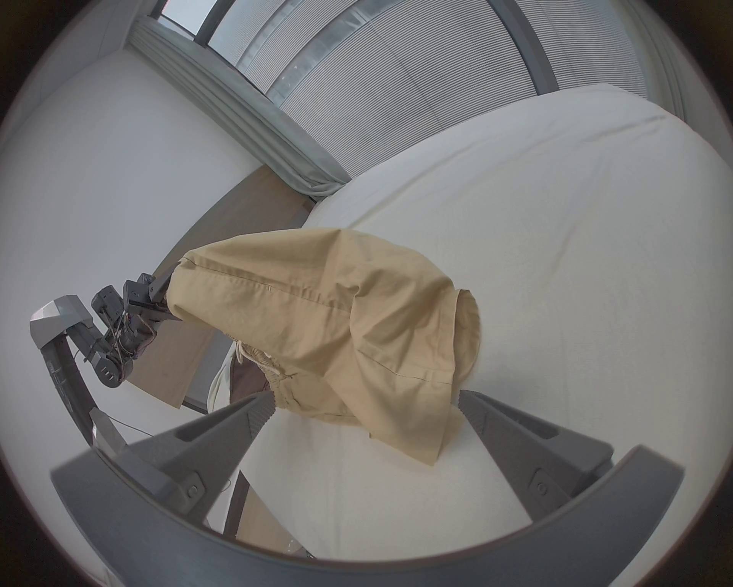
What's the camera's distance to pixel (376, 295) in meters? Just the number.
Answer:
0.200
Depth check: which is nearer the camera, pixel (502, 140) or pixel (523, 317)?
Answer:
pixel (523, 317)
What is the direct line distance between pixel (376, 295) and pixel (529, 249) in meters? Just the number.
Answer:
0.227
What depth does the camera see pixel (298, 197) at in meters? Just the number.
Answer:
1.253
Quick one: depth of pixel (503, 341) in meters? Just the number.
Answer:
0.191
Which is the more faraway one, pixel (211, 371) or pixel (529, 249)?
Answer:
pixel (211, 371)
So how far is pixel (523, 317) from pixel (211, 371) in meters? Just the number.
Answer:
1.073
